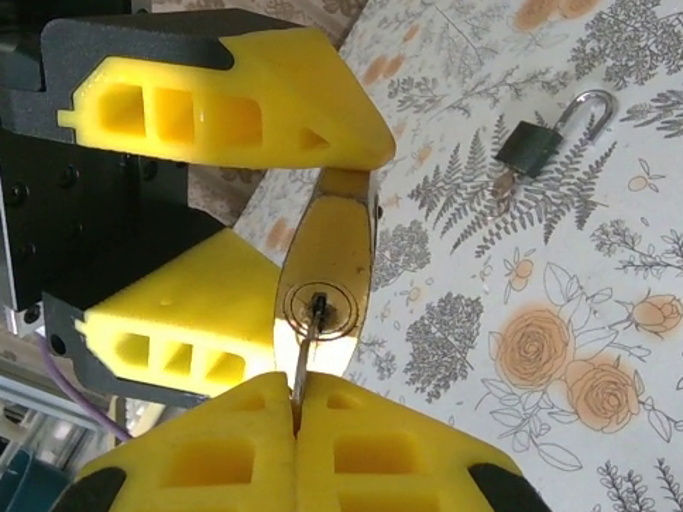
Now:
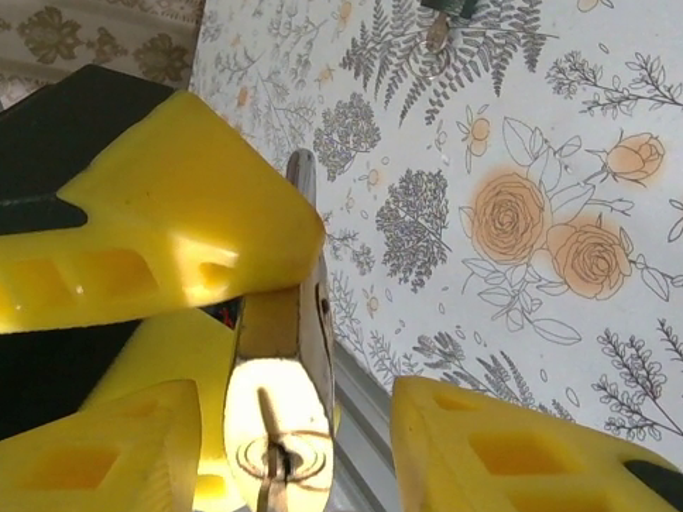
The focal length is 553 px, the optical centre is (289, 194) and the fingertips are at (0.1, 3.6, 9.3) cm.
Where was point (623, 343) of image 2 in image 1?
[621, 476]
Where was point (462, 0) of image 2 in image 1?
[531, 161]
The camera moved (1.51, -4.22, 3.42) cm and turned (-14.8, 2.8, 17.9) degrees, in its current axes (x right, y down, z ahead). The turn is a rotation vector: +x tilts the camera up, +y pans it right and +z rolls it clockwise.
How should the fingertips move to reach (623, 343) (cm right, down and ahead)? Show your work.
Same point in image 1: (621, 476)
Lens distortion: small
Corrected for the turn = (621, 476) rotated by (14.8, -2.8, -17.9) degrees = (608, 213)
Disparity in y = 213 - 343 = -130 px
Pixels from centre = 213 - 194 = 19 px
Depth = (focal length * move down - pixels from centre * move ahead) / disparity = (553 * (-4.22) - 19 * 3.42) / (-130) = (-2333.66 - 64.98) / (-130) = -2398.64 / (-130) = 18.5 cm
Right of the camera ~ 11.3 cm
Down from the camera ~ 5.1 cm
Offset = (right, down, depth) - fingertips = (11.3, 5.1, 18.5) - (0.1, 3.6, 9.3) = (11.2, 1.5, 9.2) cm
Would closing now pinch that exact spot? no
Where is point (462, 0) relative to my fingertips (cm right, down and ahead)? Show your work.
Same point in image 1: (531, 161)
Lens distortion: small
Corrected for the turn = (531, 161) rotated by (14.8, -2.8, -17.9) degrees = (469, -58)
Disparity in y = -58 - 0 = -58 px
Pixels from centre = -58 - 194 = -252 px
Depth = (focal length * move down - pixels from centre * move ahead) / disparity = (553 * (-4.22) - (-252) * 3.42) / (-58) = (-2333.66 - (-861.84)) / (-58) = -1471.82 / (-58) = 25.4 cm
Right of the camera = (x - centre x) * depth / focal length = (462 - 289) * 25.4 / 553 = 7.9 cm
Down from the camera = (y - centre y) * depth / focal length = (0 - 194) * 25.4 / 553 = -8.9 cm
Offset = (right, down, depth) - fingertips = (7.9, -8.9, 25.4) - (0.1, 3.6, 9.3) = (7.8, -12.5, 16.1) cm
Would closing now pinch that exact spot? no
